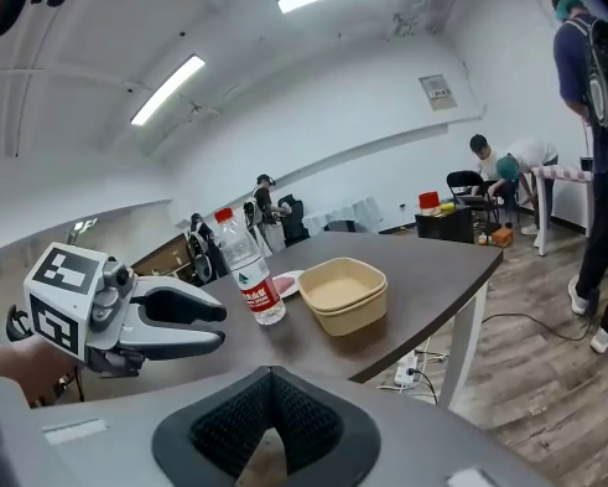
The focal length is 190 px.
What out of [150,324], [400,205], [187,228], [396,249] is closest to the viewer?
[150,324]

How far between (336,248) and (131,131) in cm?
388.1

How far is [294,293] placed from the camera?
434 mm

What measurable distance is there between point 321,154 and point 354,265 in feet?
9.821

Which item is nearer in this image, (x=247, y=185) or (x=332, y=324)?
(x=332, y=324)

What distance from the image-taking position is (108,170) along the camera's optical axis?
82.78 inches

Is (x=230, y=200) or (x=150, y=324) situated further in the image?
(x=230, y=200)

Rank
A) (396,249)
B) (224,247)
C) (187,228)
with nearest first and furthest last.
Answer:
1. (224,247)
2. (396,249)
3. (187,228)

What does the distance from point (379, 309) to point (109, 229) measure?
19.295 feet

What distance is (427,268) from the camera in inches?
13.60

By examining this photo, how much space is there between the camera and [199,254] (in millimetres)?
2920

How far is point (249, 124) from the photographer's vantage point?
9.618 ft

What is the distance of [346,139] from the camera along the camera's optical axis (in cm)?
284.8

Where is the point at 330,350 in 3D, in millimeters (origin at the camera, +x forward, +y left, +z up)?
(228, -39, -142)

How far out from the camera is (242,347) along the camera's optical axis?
28.2cm

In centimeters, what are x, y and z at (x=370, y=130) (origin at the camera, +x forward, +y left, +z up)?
(275.6, -107.3, 176.4)

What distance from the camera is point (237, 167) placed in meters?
3.179

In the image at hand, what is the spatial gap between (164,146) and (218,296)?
4071 millimetres

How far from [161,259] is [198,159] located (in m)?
2.660

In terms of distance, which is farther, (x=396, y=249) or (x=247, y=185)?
(x=247, y=185)

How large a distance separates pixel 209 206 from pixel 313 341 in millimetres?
3817

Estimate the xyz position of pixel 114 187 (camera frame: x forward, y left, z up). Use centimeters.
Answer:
(219.6, 312.4, 109.2)

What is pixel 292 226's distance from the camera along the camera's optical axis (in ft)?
9.966
